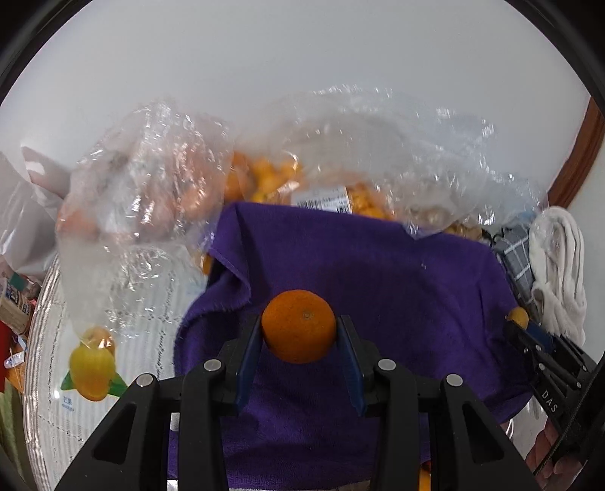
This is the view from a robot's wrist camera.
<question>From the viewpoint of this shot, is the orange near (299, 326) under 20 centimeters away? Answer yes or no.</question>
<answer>Yes</answer>
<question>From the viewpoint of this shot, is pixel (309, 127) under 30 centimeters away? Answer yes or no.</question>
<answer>Yes</answer>
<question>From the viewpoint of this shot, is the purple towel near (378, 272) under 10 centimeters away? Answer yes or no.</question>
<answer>No</answer>
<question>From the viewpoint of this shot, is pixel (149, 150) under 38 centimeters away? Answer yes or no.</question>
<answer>Yes</answer>
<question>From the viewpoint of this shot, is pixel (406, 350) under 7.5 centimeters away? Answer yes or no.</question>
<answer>No</answer>
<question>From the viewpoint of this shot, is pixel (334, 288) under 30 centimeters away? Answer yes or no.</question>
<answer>Yes</answer>
